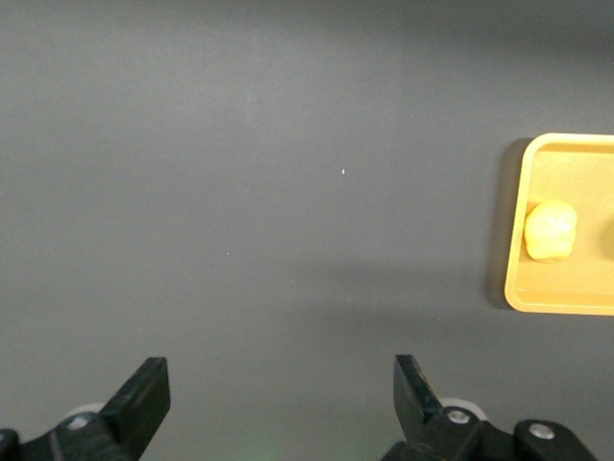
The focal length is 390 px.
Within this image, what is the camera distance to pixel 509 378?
63.0 cm

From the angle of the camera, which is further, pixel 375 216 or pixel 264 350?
pixel 264 350

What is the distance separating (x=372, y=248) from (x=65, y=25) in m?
0.556

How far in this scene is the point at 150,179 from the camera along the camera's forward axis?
0.590 metres

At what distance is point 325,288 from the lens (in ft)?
2.007

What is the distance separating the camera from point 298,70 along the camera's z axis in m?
0.557

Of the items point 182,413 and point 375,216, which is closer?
point 375,216

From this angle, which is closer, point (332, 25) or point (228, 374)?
point (332, 25)

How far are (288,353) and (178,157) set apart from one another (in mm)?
357

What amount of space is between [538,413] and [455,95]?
1.770 ft

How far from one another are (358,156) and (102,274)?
44.7 cm

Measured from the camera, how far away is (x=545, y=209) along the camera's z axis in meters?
0.541

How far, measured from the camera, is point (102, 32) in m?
0.555

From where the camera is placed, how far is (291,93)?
56.2 cm

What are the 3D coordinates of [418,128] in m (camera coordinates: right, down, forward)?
(0.163, -0.149, 0.566)

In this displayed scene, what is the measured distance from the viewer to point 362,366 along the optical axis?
0.633m

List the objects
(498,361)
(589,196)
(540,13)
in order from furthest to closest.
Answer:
(498,361), (589,196), (540,13)

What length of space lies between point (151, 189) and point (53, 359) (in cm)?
34.7

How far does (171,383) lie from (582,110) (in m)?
0.770

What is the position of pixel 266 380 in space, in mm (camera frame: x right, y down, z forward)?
(-69, 252, 643)

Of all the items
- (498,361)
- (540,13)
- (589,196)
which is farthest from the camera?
(498,361)

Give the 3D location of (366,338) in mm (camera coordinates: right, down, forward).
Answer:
(97, 175, 624)

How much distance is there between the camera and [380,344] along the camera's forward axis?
0.626 meters
